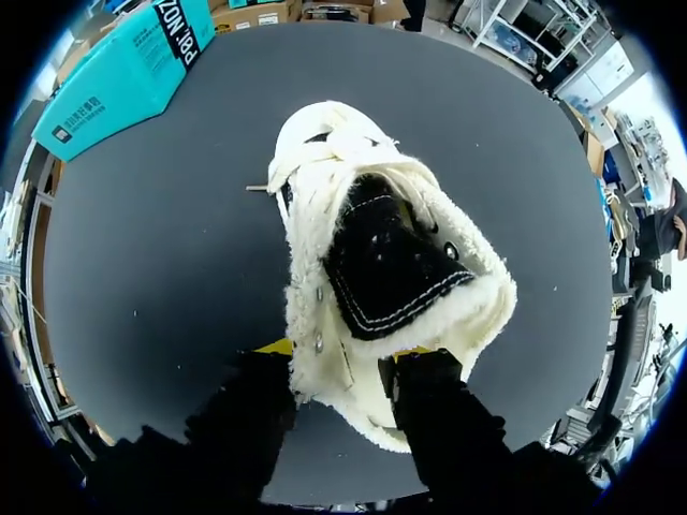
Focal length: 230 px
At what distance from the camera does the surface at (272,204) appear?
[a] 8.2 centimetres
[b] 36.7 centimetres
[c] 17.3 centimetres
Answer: [c] 17.3 centimetres
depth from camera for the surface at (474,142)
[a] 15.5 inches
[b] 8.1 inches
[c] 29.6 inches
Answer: [b] 8.1 inches
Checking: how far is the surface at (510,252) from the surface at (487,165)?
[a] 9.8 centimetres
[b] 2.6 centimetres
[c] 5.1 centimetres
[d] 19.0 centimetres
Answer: [a] 9.8 centimetres
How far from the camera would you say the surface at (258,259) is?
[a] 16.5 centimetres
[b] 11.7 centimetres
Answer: [a] 16.5 centimetres
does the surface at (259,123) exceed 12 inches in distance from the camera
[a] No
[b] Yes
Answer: [a] No
